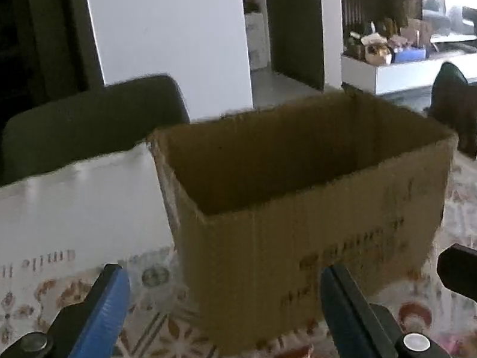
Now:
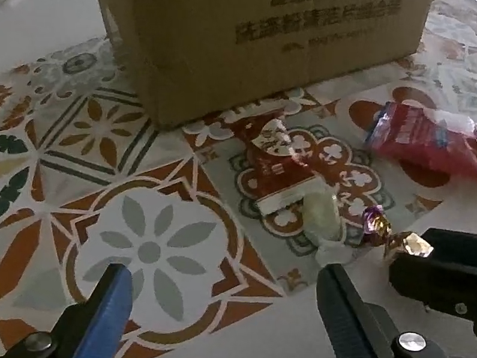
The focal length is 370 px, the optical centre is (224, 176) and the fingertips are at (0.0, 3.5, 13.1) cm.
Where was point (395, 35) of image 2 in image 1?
[403, 262]
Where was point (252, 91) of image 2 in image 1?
[292, 322]
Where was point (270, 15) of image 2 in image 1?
[305, 286]
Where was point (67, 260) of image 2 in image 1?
out of view
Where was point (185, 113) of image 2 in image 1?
[243, 345]
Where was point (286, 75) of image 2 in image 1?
[317, 310]
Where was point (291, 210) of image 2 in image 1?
out of view
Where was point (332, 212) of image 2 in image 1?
out of view
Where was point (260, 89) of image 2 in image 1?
[297, 319]
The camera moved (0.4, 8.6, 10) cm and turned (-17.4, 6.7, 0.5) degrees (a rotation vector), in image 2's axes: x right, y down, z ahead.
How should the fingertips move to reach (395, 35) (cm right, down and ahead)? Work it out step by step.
Match in image 1: (403, 262)
Lens distortion: too large to triangulate
Depth by eye ≈ 24.4 cm
Right of the camera ≈ 13.0 cm
Down from the camera ≈ -10.6 cm
From the fingertips = (right, down, depth) - fingertips = (13.0, -10.6, 24.4) - (0.0, 3.5, 13.1) = (13.0, -14.1, 11.3) cm
Between the fingers? no
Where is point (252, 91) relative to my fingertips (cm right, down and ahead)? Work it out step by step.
Match in image 1: (292, 322)
Lens distortion: too large to triangulate
Depth by eye ≈ 22.5 cm
Right of the camera ≈ 1.8 cm
Down from the camera ≈ -5.3 cm
From the fingertips = (right, down, depth) - fingertips = (1.8, -5.3, 22.5) - (0.0, 3.5, 13.1) = (1.8, -8.8, 9.4) cm
Between the fingers? no
